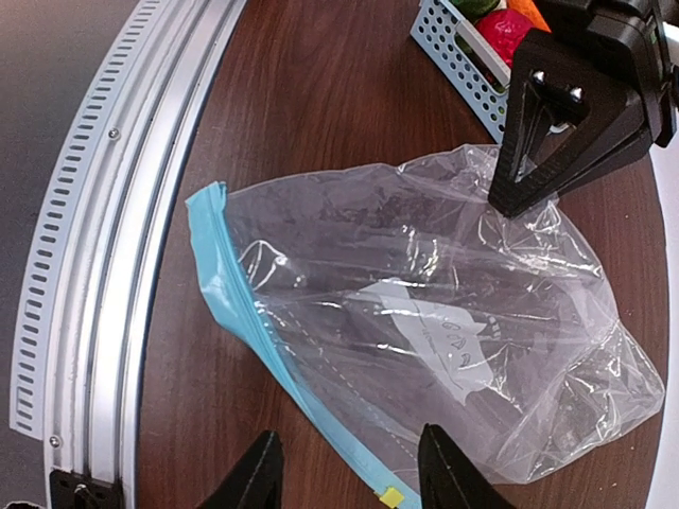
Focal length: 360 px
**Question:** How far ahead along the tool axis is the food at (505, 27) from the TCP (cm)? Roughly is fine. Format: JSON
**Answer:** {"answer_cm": 28}

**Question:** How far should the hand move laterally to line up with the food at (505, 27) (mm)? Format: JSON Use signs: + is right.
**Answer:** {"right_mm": 153}

